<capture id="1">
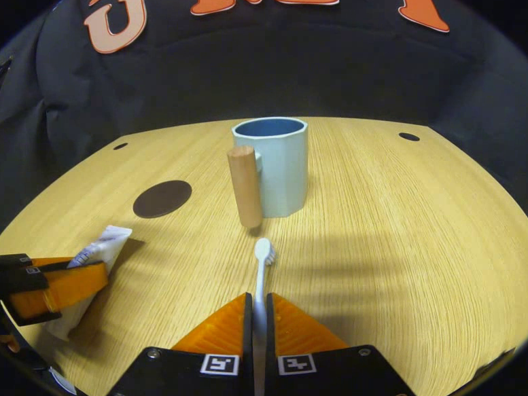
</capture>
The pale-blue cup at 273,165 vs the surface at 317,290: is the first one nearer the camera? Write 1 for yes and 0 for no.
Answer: 0
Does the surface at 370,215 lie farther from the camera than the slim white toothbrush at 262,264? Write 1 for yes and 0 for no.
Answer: 1
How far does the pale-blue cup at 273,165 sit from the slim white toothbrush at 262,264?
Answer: 10.0 cm
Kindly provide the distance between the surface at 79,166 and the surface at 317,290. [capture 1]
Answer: 72.2 cm
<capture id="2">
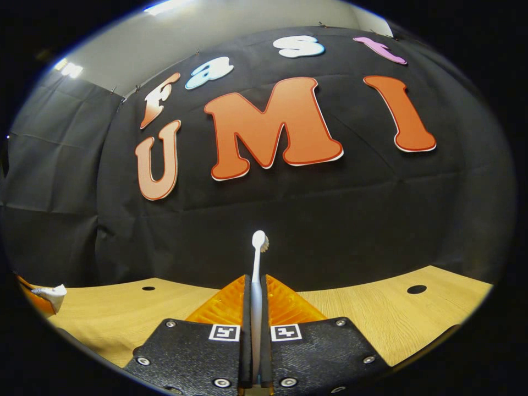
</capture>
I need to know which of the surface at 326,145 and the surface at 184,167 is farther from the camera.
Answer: The surface at 184,167
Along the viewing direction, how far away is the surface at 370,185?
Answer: 38.1 cm
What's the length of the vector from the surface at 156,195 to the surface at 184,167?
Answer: 18.2 cm
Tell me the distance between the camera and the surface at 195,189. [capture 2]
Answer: 53.1 cm
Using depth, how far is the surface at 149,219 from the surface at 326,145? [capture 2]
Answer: 70.7 cm
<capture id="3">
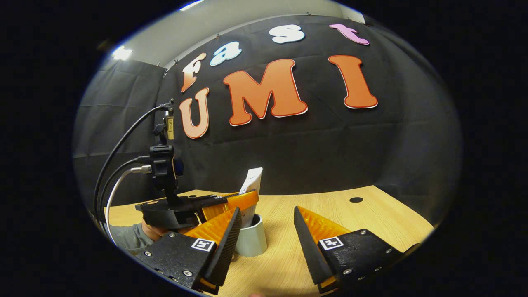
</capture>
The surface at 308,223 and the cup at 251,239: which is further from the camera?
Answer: The cup at 251,239
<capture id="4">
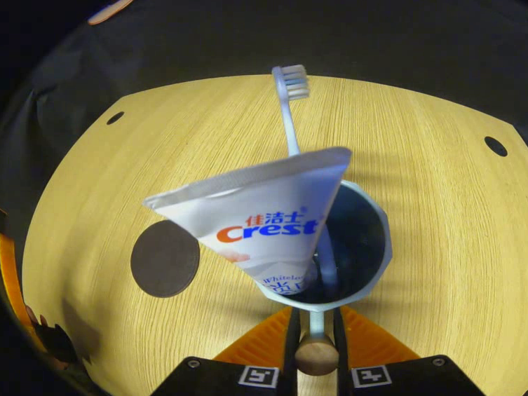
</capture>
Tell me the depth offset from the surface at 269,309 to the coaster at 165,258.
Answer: 4.0 cm
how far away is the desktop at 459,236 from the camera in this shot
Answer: 16.3 cm
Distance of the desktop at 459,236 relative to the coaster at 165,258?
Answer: 30.2 cm
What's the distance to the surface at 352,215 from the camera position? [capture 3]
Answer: 26.8 cm
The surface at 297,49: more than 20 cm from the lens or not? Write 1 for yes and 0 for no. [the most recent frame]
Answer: 1
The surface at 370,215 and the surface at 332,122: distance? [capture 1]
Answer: 37.8 cm
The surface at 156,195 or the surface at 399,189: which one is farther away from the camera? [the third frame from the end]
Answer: The surface at 156,195
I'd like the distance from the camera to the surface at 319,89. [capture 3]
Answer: 44.8 cm
